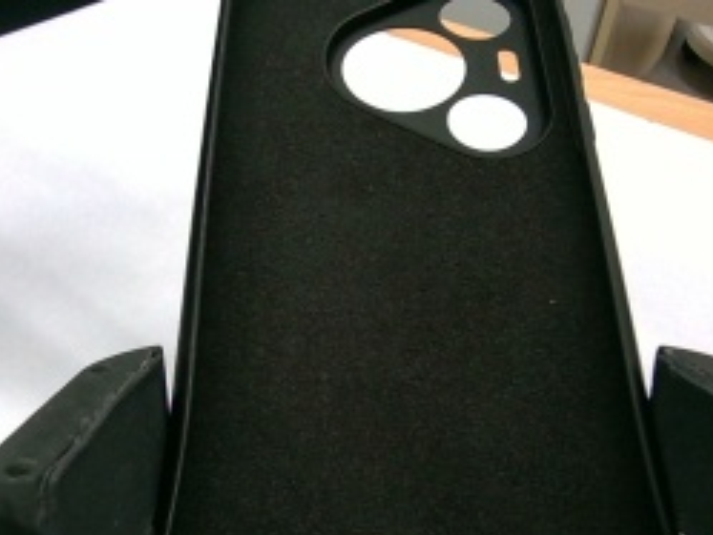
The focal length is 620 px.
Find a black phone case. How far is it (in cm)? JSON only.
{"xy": [416, 533], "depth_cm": 8.5}
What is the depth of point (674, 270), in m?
0.283
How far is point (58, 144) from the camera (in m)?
0.348
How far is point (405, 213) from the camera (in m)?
0.106
